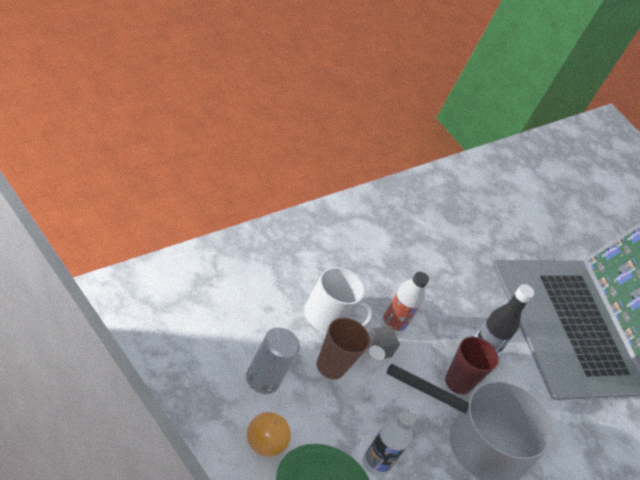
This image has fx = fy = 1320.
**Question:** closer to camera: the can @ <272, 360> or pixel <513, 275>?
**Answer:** the can @ <272, 360>

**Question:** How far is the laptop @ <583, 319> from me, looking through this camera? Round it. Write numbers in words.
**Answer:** two hundred seventy-nine centimetres

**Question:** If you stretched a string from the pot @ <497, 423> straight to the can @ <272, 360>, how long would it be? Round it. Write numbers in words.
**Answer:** fifty centimetres

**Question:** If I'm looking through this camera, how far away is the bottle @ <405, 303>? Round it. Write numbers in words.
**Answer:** two hundred fifty-three centimetres

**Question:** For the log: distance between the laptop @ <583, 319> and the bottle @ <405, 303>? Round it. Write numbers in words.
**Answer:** forty-eight centimetres

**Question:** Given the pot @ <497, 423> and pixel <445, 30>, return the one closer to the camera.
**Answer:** the pot @ <497, 423>

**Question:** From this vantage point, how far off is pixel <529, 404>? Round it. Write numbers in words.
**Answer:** two hundred forty-nine centimetres

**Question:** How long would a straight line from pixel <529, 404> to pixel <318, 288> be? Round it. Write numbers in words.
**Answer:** forty-six centimetres

